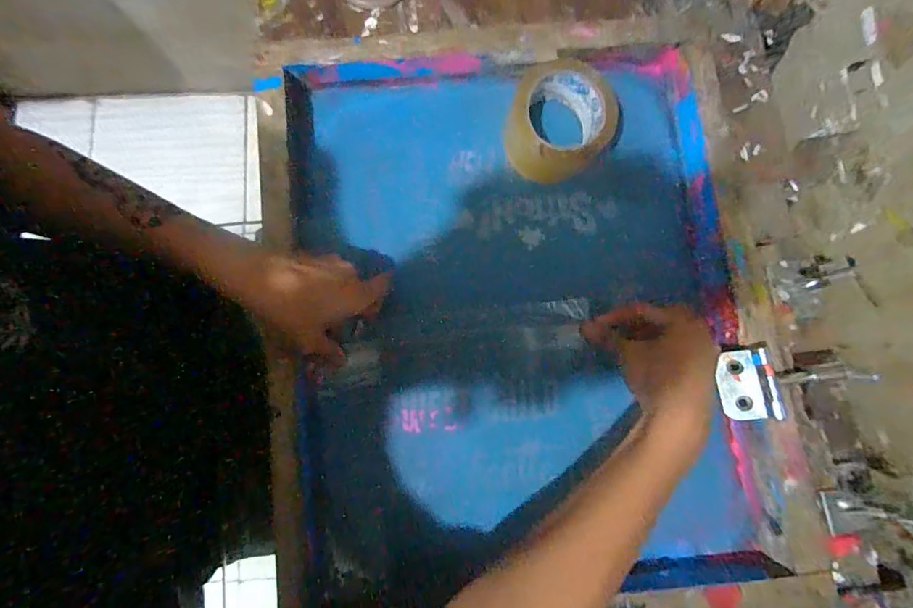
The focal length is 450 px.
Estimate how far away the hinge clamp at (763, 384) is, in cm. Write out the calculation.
Opposite edges: (717, 384), (877, 379)
True span ≈ 14.0 cm
Span in the image = √((877 - 717)² + (384 - 379)²) = 160 px
Depth = focal length · true span / span in the image = 450 · 14.0 / 160 = 39.4 cm
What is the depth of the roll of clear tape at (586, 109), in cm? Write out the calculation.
Opposite edges: (557, 59), (557, 182)
True span ≈ 12.4 cm
Span in the image = 182 - 59 = 123 px
Depth = focal length · true span / span in the image = 450 · 12.4 / 123 = 45.4 cm
